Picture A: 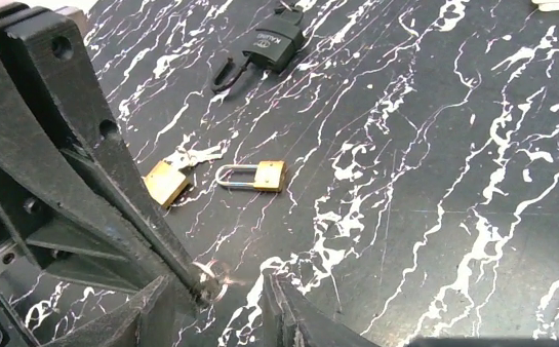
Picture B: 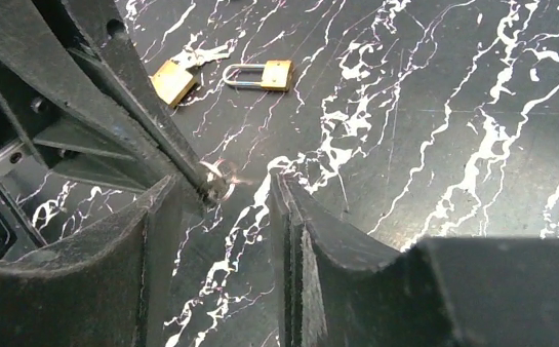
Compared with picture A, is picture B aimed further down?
yes
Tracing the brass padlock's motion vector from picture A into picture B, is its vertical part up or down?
up
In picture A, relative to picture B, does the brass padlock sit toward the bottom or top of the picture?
bottom
